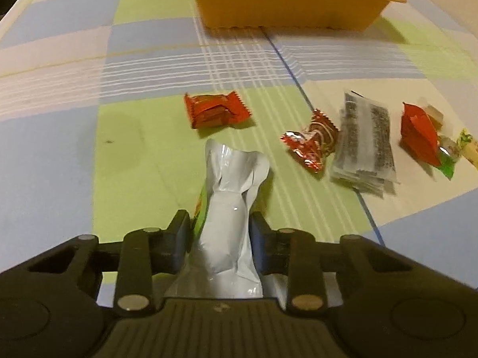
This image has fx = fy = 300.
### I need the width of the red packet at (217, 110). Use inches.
1.0 in.

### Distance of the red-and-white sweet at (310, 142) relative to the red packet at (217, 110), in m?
0.070 m.

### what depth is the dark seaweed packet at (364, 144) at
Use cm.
18.8 cm.

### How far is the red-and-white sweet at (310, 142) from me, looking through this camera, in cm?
19.7 cm.

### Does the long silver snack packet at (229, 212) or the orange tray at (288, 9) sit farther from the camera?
The orange tray.

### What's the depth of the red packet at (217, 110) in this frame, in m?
0.215 m.

